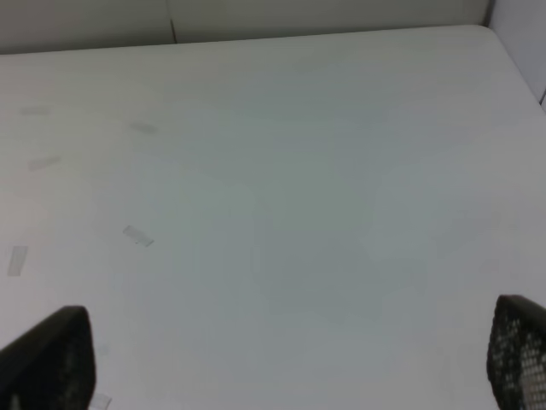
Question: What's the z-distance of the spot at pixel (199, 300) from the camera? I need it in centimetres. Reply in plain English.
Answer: The range from the camera to the spot at pixel (199, 300) is 43.2 cm.

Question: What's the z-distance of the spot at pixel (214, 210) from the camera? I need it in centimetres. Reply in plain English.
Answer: The range from the camera to the spot at pixel (214, 210) is 49.4 cm.

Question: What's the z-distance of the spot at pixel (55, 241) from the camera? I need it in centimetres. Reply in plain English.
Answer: The range from the camera to the spot at pixel (55, 241) is 47.6 cm.

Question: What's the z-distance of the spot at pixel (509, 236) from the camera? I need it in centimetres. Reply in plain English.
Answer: The range from the camera to the spot at pixel (509, 236) is 46.5 cm.

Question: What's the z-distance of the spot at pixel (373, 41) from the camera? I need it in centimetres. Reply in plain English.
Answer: The range from the camera to the spot at pixel (373, 41) is 67.2 cm.

